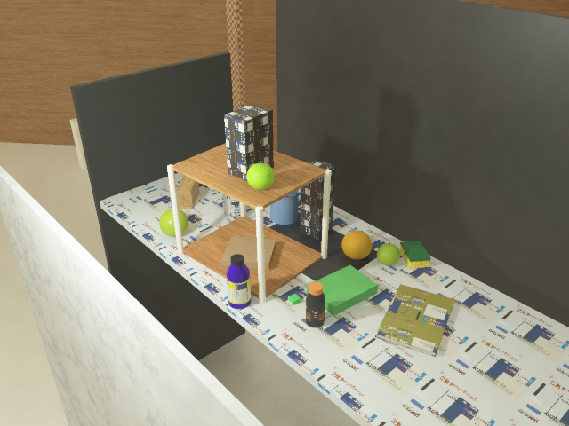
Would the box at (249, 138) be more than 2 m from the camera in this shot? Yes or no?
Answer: no
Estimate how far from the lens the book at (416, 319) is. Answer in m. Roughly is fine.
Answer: 1.2
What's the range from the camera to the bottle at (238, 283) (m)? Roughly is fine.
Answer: 1.3
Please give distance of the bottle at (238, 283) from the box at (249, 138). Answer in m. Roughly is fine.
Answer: 0.3
